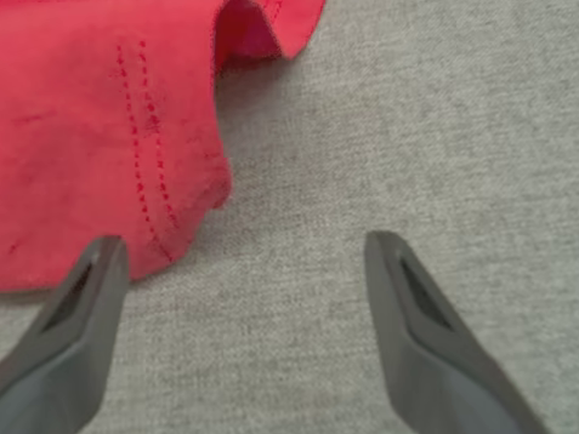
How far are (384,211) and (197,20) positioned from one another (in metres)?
0.056

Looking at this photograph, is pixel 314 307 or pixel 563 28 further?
pixel 563 28

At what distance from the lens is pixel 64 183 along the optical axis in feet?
0.408

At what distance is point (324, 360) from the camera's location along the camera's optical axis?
0.116 meters

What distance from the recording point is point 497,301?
119mm

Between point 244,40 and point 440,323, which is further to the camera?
point 244,40

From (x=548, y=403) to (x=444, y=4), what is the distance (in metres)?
0.109

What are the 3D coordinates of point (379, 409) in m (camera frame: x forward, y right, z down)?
(0.111, 0.016, 0.035)

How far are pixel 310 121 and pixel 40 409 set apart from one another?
98 millimetres

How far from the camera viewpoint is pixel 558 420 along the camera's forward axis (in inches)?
4.19

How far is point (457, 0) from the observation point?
0.168m

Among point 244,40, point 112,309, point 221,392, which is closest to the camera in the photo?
point 112,309

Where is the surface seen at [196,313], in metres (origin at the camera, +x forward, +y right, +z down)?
(0.125, -0.020, 0.020)

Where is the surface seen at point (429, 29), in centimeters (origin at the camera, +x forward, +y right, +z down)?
(16.3, 3.7, -5.0)

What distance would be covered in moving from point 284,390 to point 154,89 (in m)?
0.065

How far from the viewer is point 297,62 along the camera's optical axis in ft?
0.536

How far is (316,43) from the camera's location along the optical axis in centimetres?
16.7

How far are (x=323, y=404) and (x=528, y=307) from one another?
0.043 metres

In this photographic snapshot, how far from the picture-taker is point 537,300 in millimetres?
118

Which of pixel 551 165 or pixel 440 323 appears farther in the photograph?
pixel 551 165

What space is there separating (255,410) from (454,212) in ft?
0.190

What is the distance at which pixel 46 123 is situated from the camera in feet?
0.400

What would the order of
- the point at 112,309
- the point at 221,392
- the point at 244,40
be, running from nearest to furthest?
the point at 112,309 < the point at 221,392 < the point at 244,40
